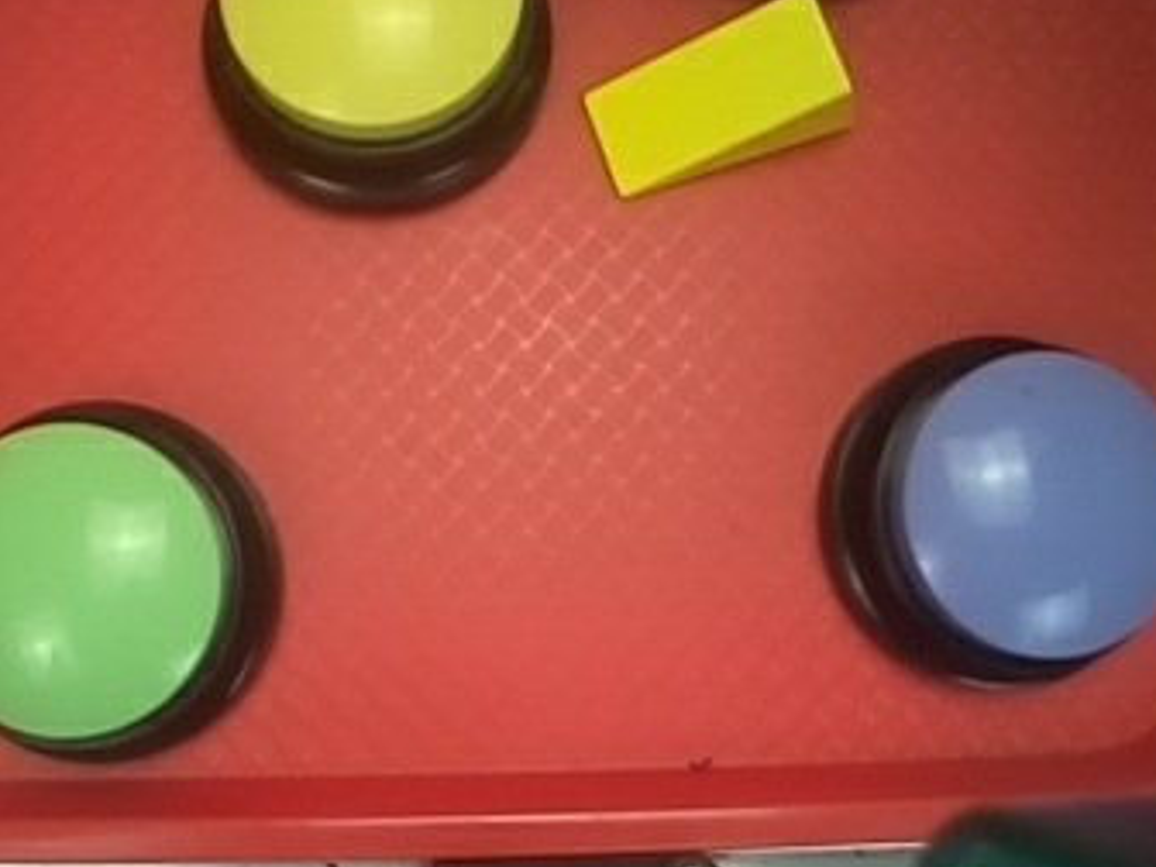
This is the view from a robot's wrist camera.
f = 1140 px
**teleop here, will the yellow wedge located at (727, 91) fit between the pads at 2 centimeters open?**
no

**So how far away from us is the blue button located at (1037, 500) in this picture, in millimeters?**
250 millimeters

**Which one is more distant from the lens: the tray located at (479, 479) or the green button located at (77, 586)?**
the tray

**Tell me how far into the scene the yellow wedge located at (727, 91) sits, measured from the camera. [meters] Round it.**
0.28 meters

